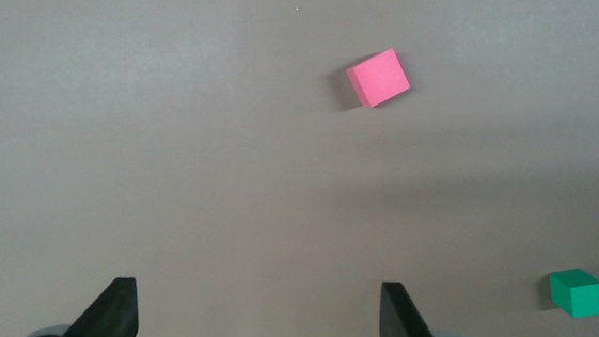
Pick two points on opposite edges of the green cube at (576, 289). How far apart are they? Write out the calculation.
Actual span ≈ 7.2 cm
Opposite edges: (574, 269), (581, 317)
Apparent span = sqrt((581 - 574)^2 + (317 - 269)^2) = 49 px
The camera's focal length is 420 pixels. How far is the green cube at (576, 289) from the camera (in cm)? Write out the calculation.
Depth = focal length * actual span / apparent span = 420 * 7.2 / 49 = 61.7 cm
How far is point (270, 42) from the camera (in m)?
0.60
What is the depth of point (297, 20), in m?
0.60
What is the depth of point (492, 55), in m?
0.61
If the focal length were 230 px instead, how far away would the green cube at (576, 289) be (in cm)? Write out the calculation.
Depth = focal length * actual span / apparent span = 230 * 7.2 / 49 = 33.8 cm
